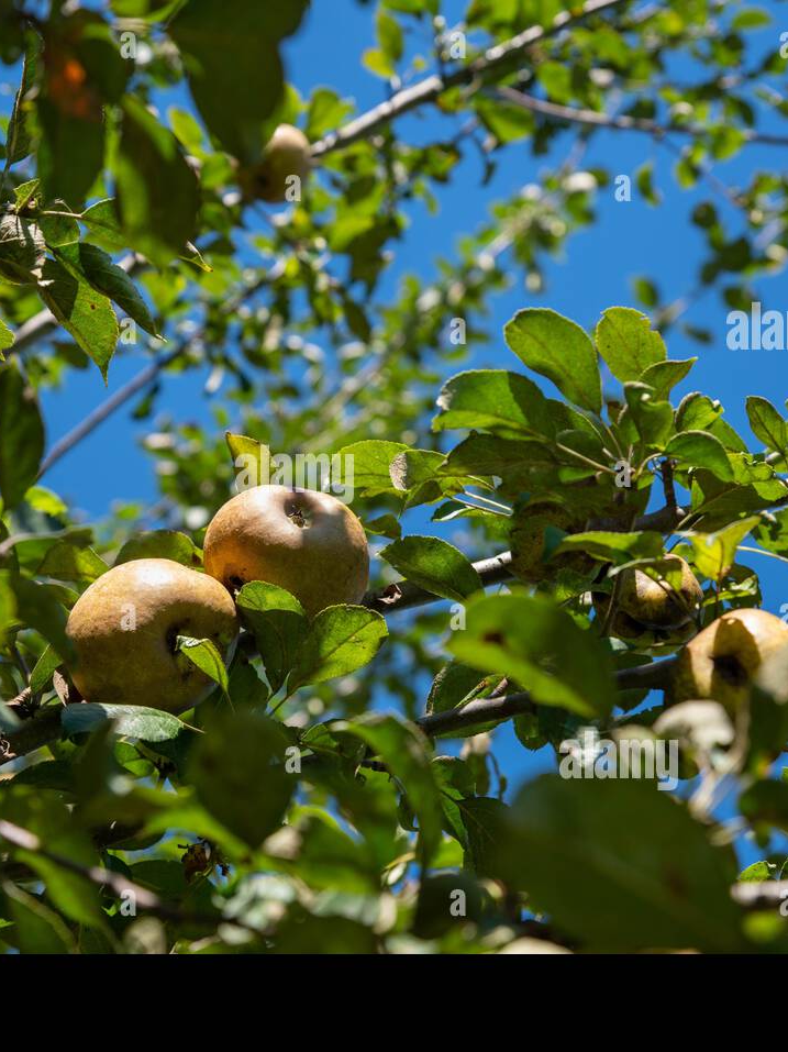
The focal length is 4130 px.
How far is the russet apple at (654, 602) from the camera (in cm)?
171.6
